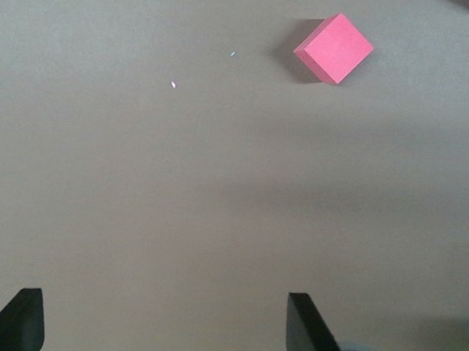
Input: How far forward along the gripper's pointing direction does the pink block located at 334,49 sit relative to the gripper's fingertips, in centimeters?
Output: 35.0cm
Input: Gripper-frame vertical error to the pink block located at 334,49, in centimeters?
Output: up: 16.1cm
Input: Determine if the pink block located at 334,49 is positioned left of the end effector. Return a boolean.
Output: false
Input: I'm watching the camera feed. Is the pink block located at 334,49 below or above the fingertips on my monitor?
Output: above
